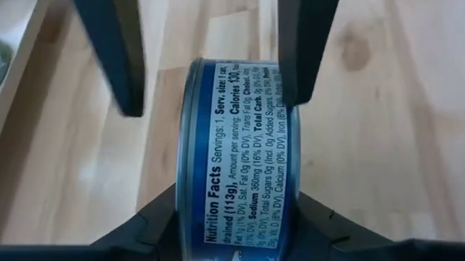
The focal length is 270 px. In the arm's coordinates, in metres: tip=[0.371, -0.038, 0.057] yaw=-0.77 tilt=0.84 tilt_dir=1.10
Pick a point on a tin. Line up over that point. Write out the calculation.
Tin: at (236, 167)
Where the gripper would land: (229, 192)
Offset right in the picture ≈ 0.011 m
Offset up in the picture ≈ -0.004 m
Picture right, in the arm's axes = (cos(yaw), sin(yaw)) = (cos(-0.77), sin(-0.77)) = (0.718, -0.696)
Picture up, in the arm's axes = (-sin(yaw), cos(yaw)) = (0.696, 0.718)
Move = offset right × picture right + offset up × picture up = 0.011 × (0.718, -0.696) + (-0.004) × (0.696, 0.718) = (0.005, -0.011) m
Target = tip + move = (0.371, -0.038) + (0.005, -0.011) = (0.376, -0.049) m
Distance to move = √(0.005² + (-0.011)²) = 0.012 m
Lined up before the move (within 0.02 m)? 0.012 < 0.02, so yes
